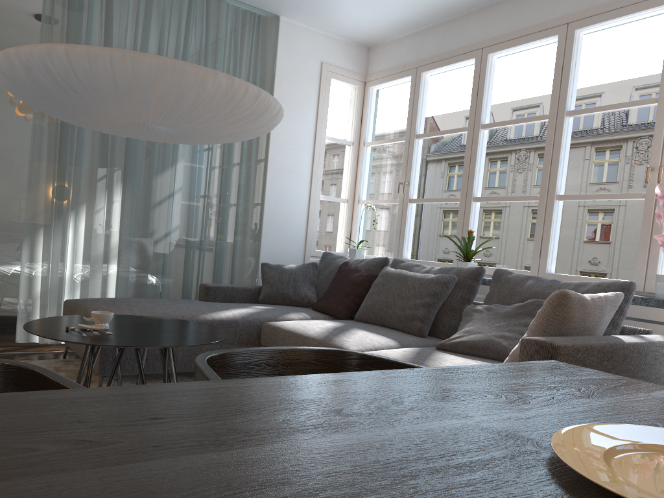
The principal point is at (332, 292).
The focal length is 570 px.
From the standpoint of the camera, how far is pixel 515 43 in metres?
3.97

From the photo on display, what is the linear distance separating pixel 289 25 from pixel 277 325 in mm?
2755

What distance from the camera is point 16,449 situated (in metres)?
0.55

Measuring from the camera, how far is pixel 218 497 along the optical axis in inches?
19.3

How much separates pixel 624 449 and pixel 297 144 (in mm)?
4566

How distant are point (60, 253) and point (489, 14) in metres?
3.51

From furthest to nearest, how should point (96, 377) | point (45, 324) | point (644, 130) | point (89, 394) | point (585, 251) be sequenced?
1. point (585, 251)
2. point (644, 130)
3. point (96, 377)
4. point (45, 324)
5. point (89, 394)

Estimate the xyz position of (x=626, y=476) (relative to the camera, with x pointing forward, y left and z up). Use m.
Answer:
(0.63, -0.32, -0.20)

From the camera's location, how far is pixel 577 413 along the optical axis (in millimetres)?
901

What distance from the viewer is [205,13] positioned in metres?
4.39

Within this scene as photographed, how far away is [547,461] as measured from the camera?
66 cm

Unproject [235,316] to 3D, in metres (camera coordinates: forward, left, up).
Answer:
(3.63, 0.61, -0.15)

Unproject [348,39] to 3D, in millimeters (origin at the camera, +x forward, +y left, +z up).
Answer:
(5147, -148, 2264)

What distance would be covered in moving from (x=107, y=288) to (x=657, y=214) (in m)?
3.59

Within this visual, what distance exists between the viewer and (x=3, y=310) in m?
3.84

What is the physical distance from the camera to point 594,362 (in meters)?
2.10

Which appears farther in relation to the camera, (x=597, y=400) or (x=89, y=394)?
(x=597, y=400)

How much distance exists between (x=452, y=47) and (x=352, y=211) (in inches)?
65.4

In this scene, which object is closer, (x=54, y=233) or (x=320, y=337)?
(x=320, y=337)

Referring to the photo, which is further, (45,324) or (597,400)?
(45,324)

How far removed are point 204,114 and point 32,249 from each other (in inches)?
75.3

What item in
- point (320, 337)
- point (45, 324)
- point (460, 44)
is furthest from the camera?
point (460, 44)

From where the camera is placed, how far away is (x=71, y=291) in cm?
407
